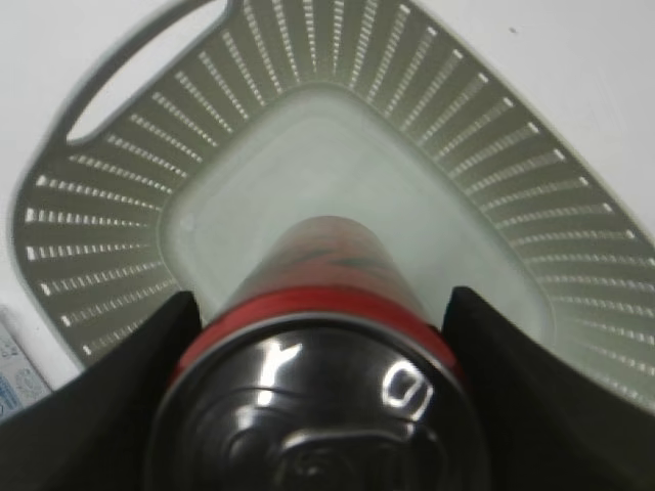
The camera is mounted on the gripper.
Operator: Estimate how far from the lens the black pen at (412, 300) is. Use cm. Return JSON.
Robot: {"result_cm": null}
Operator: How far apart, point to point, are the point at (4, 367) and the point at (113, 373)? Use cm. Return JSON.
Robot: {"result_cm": 19.0}
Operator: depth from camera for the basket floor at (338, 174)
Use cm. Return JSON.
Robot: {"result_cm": 23.2}
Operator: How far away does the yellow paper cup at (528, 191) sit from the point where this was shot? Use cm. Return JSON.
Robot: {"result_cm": null}
